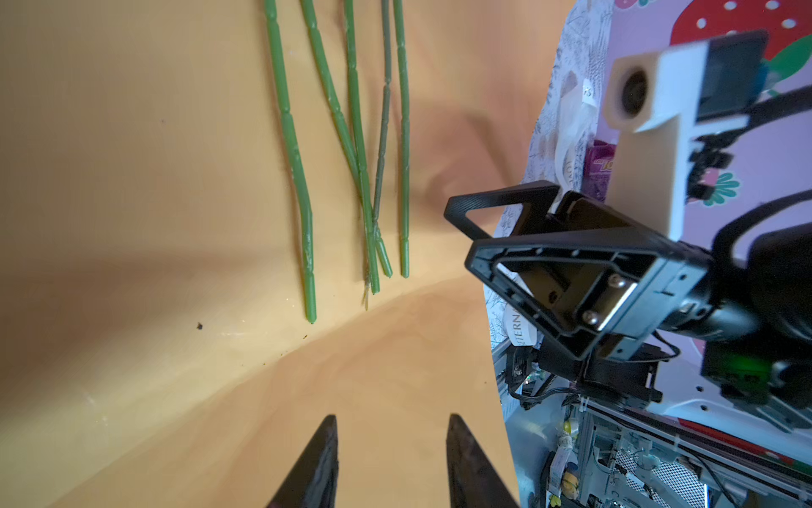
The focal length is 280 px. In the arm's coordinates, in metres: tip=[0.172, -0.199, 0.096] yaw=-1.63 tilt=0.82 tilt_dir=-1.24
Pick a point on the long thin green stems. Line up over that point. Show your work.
Long thin green stems: pixel (303, 198)
Where the gripper would land: (278, 343)
Error right in the picture ≈ 0.017 m
Error up in the picture ≈ 0.072 m
Picture right, in the arm's axes = (cos(yaw), sin(yaw)) = (cos(-1.63), sin(-1.63)) = (-0.059, -0.998)
Picture up, in the arm's axes = (-sin(yaw), cos(yaw)) = (0.998, -0.059)
Move = error right × picture right + error up × picture up = 0.017 × (-0.059, -0.998) + 0.072 × (0.998, -0.059) = (0.071, -0.021) m
Goal = tip + move = (0.172, -0.199) + (0.071, -0.021) = (0.243, -0.220) m
Distance to move = √(0.071² + (-0.021)²) = 0.074 m
Lined up to begin with (within 0.02 m)? 0.074 ≥ 0.02, so no
